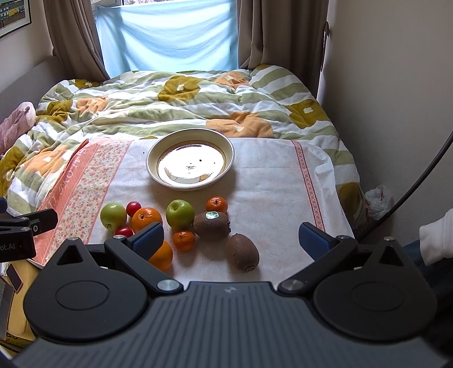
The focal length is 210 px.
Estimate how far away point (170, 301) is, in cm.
4.9
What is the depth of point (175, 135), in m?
0.519
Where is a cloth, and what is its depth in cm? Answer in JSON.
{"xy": [194, 35], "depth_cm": 134.5}
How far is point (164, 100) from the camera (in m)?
1.058
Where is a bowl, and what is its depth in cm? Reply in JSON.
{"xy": [191, 158], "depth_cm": 49.0}
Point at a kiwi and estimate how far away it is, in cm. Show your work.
Pixel: (243, 254)
Edges: (230, 265), (253, 242)
Size in the image = sqrt((253 - 230)^2 + (265 - 242)^2) = 33 px
True size ≈ 5.0 cm
Depth = focal length * true size / size in the image = 210 * 5.0 / 33 = 31.8 cm
